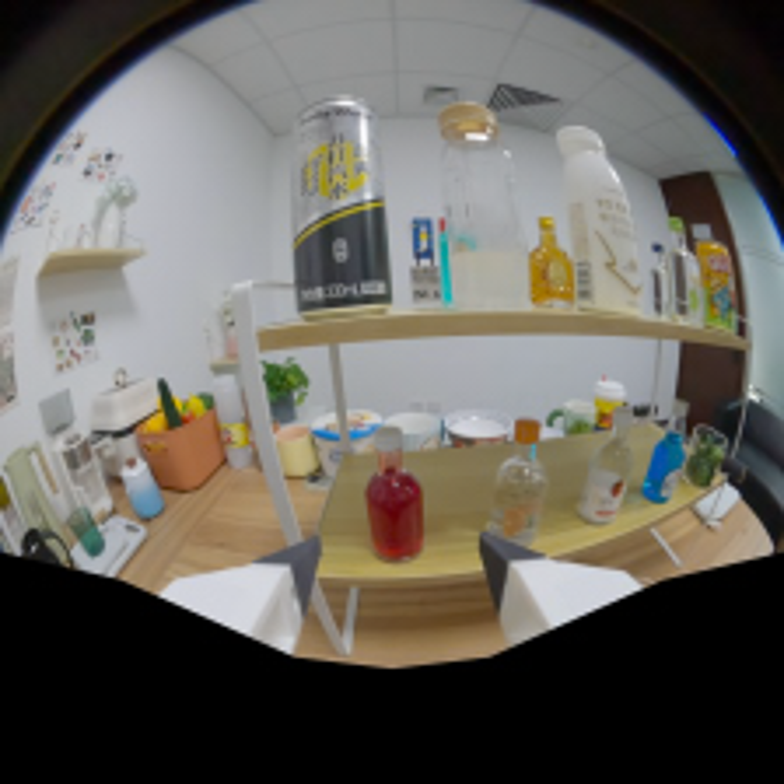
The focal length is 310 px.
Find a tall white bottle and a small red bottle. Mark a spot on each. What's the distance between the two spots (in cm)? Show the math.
Tall white bottle: pixel (600, 215), depth: about 13.1 cm
Small red bottle: pixel (393, 512), depth: about 18.3 cm
Difference in the image plane: about 22.8 cm
Depth difference = 18.3 - 13.1 = 5.2 cm
Straight-line distance = sqrt(difference in the image plane^2 + depth difference^2) = sqrt(22.8^2 + 5.2^2) = 23.4 cm
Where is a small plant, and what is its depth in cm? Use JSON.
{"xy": [281, 383], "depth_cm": 131.1}
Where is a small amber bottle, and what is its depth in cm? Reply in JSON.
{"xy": [551, 267], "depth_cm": 24.4}
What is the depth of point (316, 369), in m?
2.013
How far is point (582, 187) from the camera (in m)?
0.133
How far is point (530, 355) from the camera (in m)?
1.969
